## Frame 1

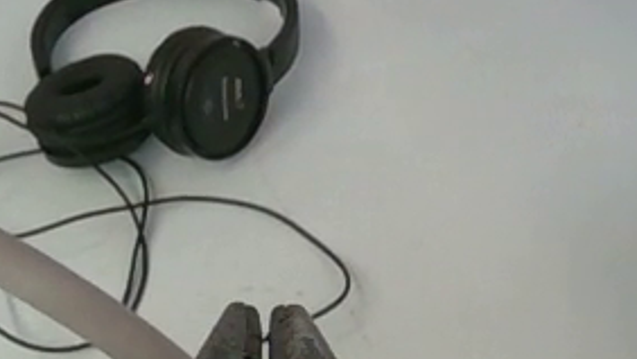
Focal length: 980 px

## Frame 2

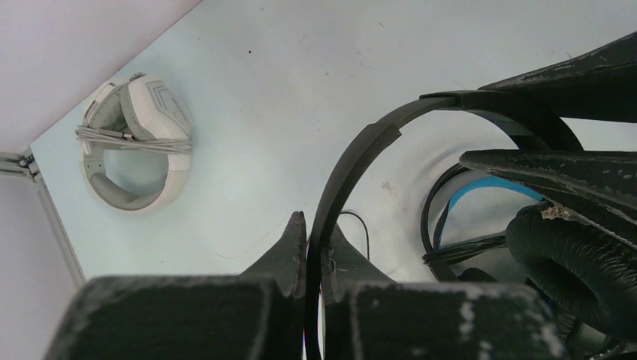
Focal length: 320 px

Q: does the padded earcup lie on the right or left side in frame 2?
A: right
